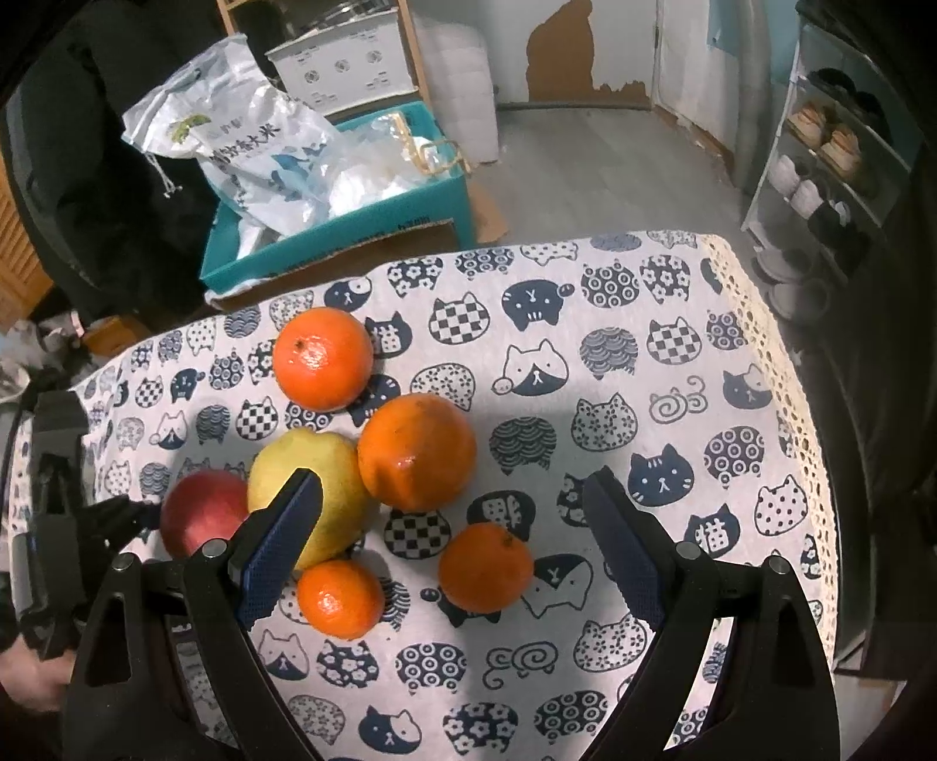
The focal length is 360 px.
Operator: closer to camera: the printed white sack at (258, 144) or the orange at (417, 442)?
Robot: orange
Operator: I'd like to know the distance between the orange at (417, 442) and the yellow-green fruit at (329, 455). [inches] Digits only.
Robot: 1.9
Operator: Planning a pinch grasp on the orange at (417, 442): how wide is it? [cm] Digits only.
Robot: 6.2
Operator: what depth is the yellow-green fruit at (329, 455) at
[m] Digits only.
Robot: 0.178
